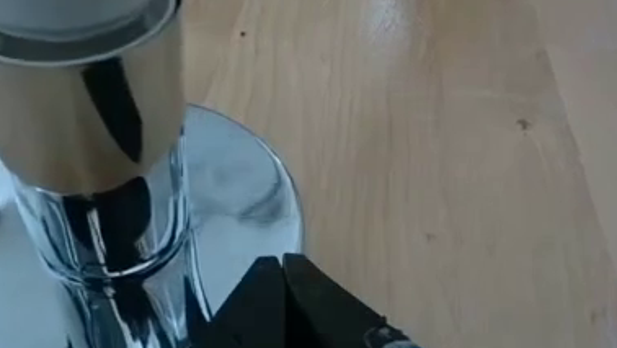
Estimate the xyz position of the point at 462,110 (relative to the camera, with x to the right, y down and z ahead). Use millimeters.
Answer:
(55, -23, 201)

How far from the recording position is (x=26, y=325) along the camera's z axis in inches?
4.85

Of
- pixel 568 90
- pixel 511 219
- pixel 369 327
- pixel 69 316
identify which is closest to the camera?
pixel 369 327

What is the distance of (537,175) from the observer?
181 millimetres

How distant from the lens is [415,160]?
0.593 ft

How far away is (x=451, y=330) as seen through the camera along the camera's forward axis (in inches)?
5.51

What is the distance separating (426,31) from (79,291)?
0.577ft

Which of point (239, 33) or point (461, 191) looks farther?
point (239, 33)

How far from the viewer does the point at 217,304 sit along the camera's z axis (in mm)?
134

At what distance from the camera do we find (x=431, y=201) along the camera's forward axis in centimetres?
16.9

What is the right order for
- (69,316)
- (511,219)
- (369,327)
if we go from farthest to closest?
(511,219) > (69,316) > (369,327)

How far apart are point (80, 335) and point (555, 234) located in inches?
5.37

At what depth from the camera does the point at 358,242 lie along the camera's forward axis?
0.156m

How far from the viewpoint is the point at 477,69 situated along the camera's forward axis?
8.60 inches

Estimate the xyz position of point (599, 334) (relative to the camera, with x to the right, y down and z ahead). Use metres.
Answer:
(0.073, 0.041, 0.144)

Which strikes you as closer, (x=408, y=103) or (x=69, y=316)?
(x=69, y=316)

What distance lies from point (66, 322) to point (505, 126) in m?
0.157

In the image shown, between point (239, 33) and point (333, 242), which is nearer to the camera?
point (333, 242)

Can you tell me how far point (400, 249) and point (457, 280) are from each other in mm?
17

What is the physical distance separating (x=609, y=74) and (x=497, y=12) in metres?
0.054

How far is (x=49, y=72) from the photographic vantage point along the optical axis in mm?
76

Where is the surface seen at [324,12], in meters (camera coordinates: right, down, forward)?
(0.006, -0.071, 0.238)
